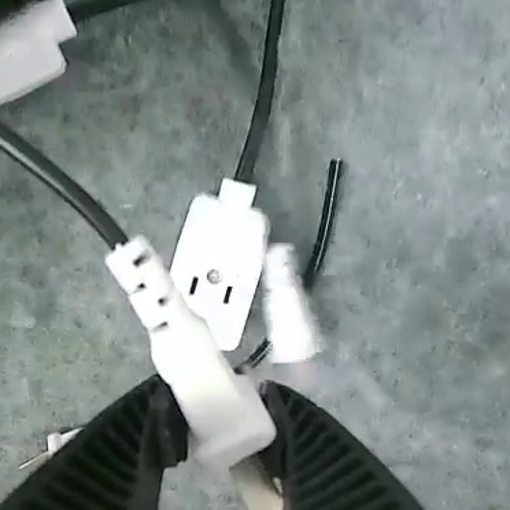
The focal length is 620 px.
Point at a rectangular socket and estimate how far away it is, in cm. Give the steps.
Location: (221, 265)
Edges: (176, 248), (259, 273)
Size in pixels = √((259 - 176)² + (273 - 248)²) = 87 px
Actual size ≈ 2.9 cm
Depth = focal length × actual size / size in pixels = 620 × 2.9 / 87 = 20.7 cm
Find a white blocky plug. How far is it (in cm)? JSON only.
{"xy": [184, 353], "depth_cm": 11.9}
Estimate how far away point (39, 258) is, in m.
0.221
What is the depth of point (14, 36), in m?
0.184
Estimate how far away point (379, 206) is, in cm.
22.5
